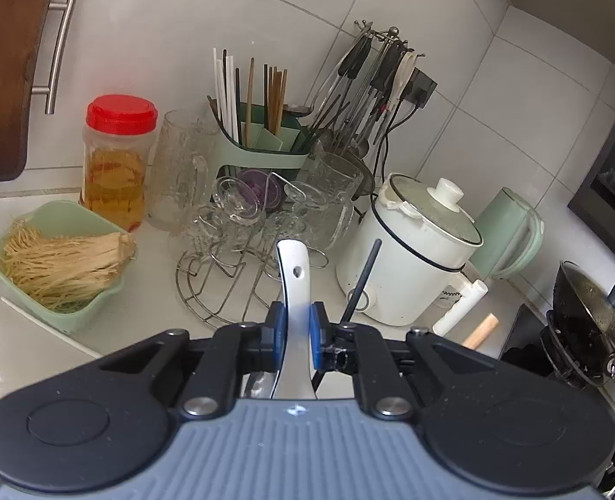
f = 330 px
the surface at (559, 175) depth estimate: 74.2 centimetres
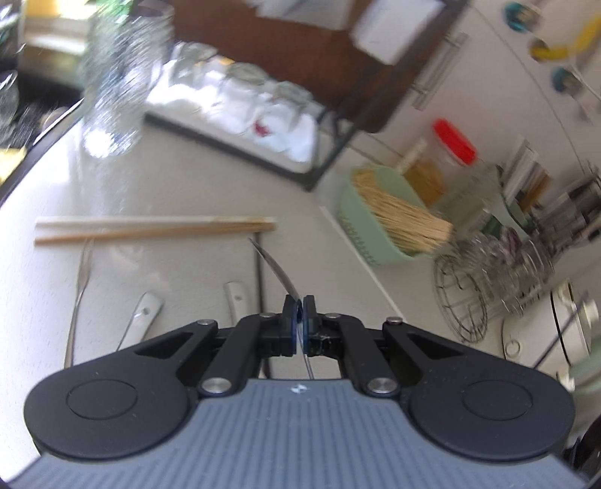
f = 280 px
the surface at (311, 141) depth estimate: 39.9 centimetres
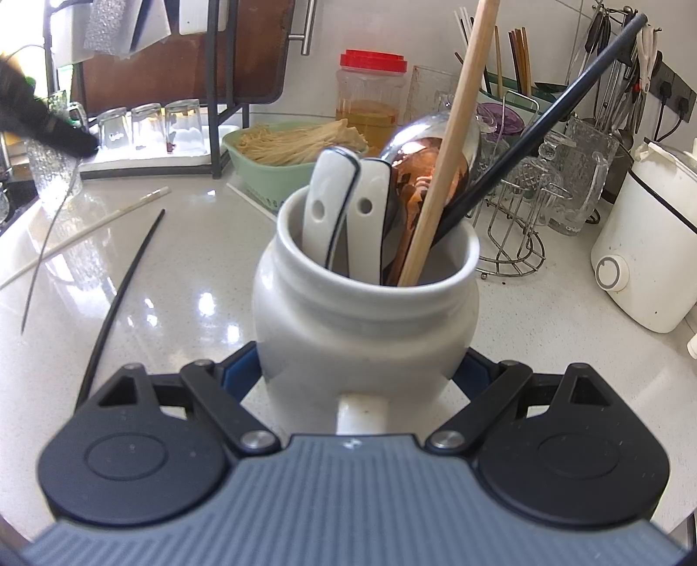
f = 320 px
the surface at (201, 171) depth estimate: 37.2 centimetres
